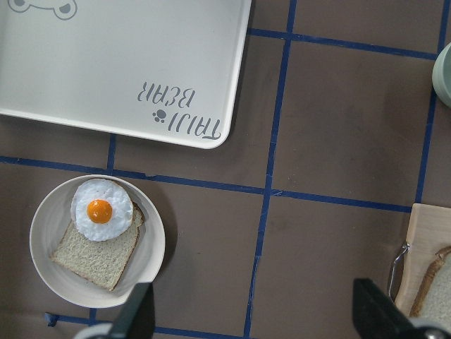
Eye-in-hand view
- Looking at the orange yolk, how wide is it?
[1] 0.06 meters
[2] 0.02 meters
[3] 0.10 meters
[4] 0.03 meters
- [4]
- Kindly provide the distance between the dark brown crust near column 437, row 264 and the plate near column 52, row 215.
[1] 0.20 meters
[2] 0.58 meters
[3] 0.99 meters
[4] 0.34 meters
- [2]
